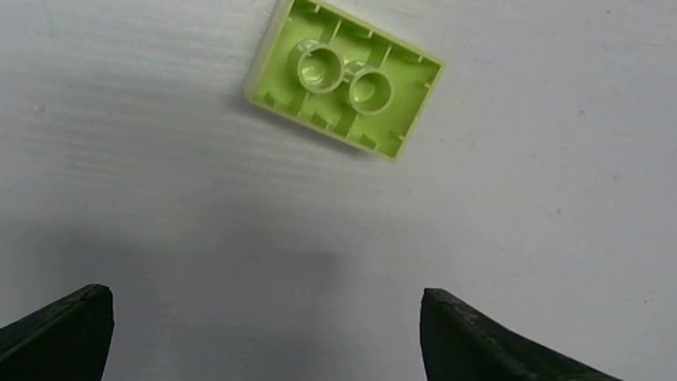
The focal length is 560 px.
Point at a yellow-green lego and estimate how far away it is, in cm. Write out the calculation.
Location: (330, 73)
Endpoints: (315, 128), (366, 23)
Span in pixels = √((366 − 315)² + (128 − 23)²) = 117 px
Physical span ≈ 3.1 cm
Depth = focal length × physical span / span in pixels = 560 × 3.1 / 117 = 14.8 cm
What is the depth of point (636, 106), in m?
0.192
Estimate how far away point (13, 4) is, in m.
0.156
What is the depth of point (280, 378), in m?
0.217
